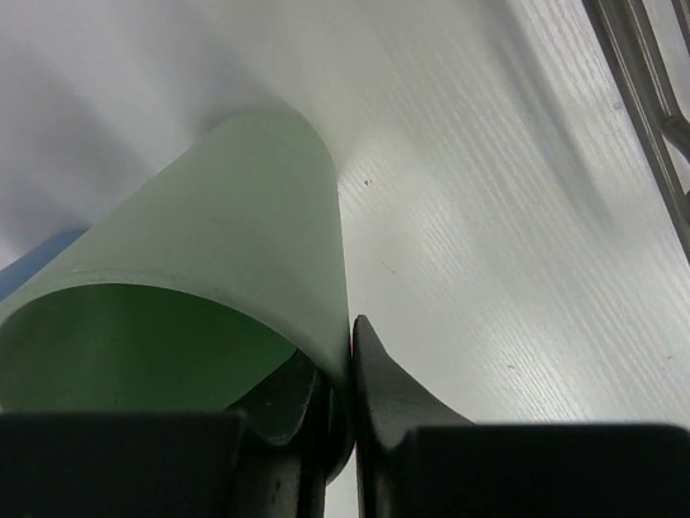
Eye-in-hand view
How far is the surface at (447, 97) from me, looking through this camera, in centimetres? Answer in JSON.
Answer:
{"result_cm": 20.0}
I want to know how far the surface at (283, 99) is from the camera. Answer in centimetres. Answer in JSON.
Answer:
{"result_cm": 20.6}
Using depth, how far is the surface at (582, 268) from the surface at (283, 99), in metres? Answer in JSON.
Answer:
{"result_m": 0.161}
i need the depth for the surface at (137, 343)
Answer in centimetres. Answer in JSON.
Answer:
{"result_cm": 14.6}
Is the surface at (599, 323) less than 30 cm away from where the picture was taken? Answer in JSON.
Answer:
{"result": true}
